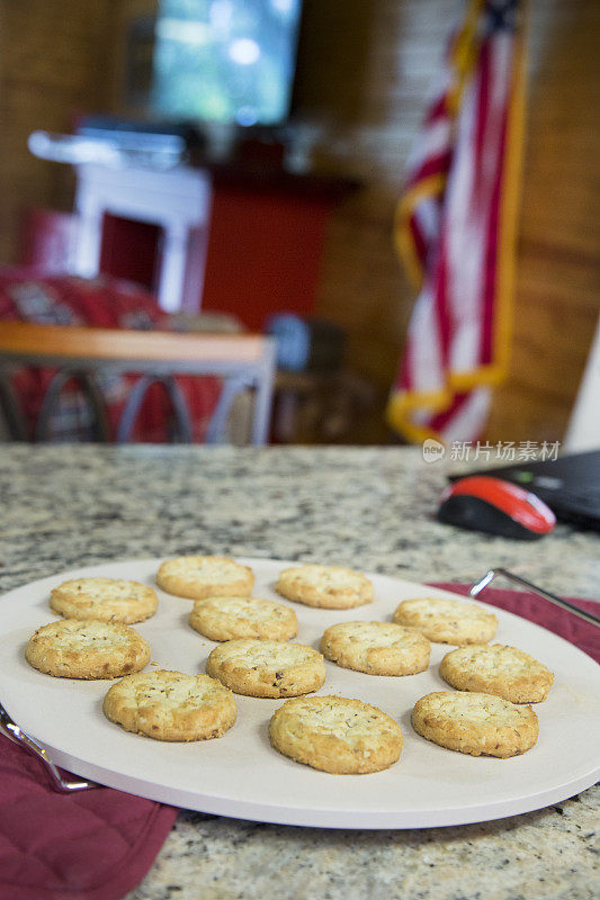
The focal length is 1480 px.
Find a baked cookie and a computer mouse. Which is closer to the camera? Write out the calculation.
Baked cookie: at (336, 735), depth ≈ 74.3 cm
Computer mouse: at (495, 509), depth ≈ 109.9 cm
Depths: 74.3 < 109.9
Closer to the camera: baked cookie
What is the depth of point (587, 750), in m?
0.77
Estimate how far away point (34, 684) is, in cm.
76.7
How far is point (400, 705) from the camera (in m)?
0.79
